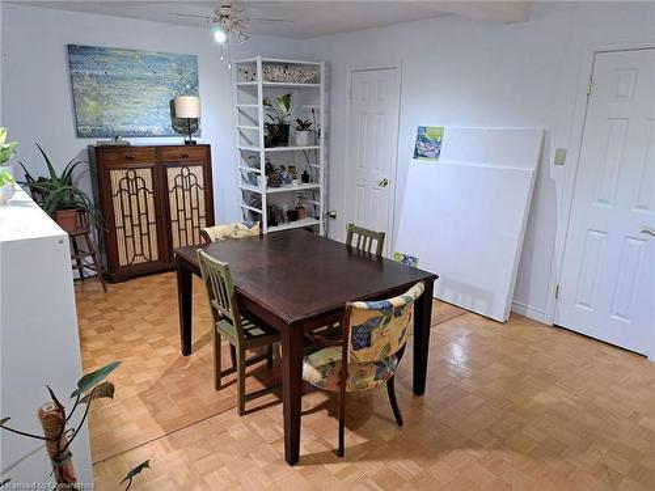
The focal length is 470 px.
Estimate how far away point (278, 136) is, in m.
4.902
